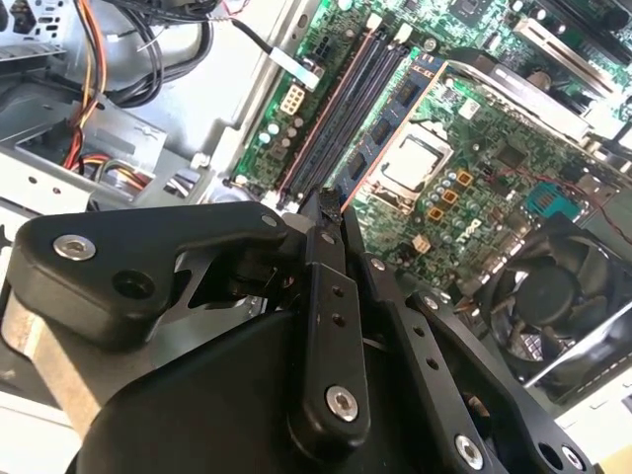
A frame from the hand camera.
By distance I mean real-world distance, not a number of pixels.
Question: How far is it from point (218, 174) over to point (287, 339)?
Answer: 26.4 cm

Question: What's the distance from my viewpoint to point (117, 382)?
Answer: 6.3 cm

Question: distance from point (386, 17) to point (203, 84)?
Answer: 14.3 cm

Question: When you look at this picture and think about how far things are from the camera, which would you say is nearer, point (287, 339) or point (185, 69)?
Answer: point (287, 339)

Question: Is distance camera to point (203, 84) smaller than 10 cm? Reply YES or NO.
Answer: NO

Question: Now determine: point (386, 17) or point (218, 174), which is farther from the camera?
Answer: point (218, 174)

